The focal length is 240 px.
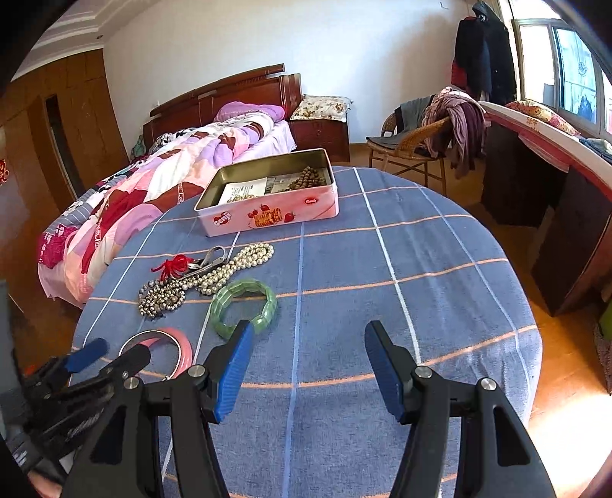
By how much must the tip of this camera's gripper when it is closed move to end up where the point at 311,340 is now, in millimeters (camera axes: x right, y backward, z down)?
(1, -51, 24)

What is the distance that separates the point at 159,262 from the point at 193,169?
65.5 centimetres

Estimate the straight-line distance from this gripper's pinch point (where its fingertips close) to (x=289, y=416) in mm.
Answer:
68

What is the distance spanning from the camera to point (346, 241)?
0.870 feet

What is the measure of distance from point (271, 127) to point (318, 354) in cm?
180.8

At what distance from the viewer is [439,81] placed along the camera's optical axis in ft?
5.02

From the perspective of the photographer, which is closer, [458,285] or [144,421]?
[144,421]

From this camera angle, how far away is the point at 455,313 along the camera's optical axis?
16.5 centimetres

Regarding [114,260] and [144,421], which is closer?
[144,421]

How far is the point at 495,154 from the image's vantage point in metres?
1.00

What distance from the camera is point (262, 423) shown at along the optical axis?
13.1 cm

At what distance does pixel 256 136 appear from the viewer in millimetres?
1330

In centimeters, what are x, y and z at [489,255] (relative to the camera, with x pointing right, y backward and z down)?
(19.7, -20.2, -0.9)

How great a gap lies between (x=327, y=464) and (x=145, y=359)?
0.15 meters

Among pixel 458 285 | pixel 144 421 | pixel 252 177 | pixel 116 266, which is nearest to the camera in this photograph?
pixel 144 421

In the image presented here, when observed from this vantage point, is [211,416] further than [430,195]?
No

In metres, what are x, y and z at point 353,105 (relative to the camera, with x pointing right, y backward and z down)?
(0.444, -1.913, -1.564)

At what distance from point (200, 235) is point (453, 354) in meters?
0.35

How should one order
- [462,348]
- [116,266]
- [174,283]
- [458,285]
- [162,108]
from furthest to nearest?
1. [162,108]
2. [116,266]
3. [174,283]
4. [458,285]
5. [462,348]

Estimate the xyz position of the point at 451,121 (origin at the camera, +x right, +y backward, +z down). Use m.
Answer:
(0.632, -0.759, -0.629)

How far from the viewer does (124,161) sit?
2407mm

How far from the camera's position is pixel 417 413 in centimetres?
6.0

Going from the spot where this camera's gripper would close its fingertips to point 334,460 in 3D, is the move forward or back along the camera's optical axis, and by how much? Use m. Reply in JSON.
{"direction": "back", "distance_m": 0.024}

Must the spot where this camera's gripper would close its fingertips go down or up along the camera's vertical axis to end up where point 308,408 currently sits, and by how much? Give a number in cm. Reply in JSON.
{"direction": "down", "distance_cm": 6.1}

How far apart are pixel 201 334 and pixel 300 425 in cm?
12.4

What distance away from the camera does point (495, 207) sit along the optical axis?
115.9cm

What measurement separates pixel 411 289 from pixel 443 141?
110.0 cm
